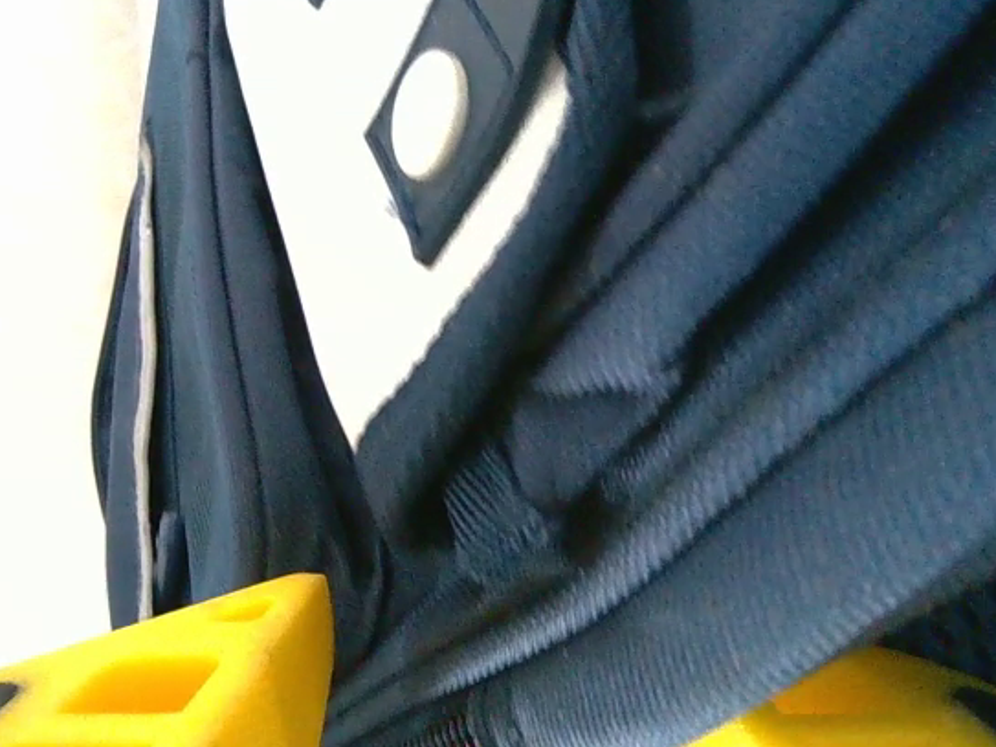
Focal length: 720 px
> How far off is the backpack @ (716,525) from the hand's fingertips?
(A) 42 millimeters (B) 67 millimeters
A
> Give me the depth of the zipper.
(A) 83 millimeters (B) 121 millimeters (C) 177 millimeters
A
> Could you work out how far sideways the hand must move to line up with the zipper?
Left: 4 millimeters.
